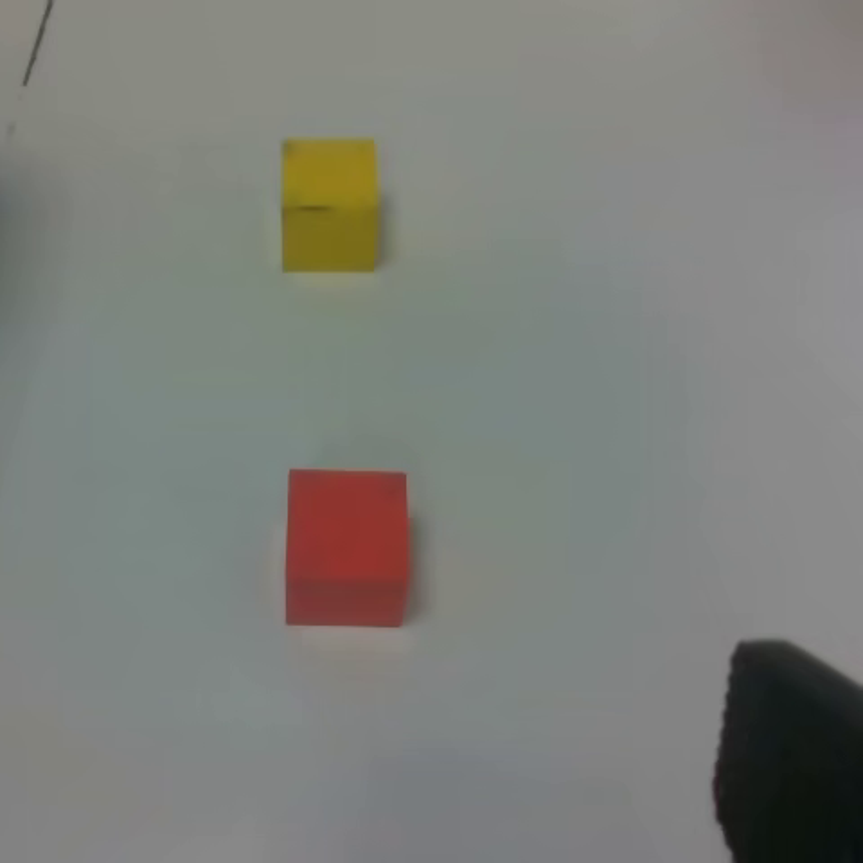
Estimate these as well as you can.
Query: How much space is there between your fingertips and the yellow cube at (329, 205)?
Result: Approximately 351 millimetres.
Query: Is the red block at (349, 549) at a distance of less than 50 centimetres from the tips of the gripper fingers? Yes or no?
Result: Yes.
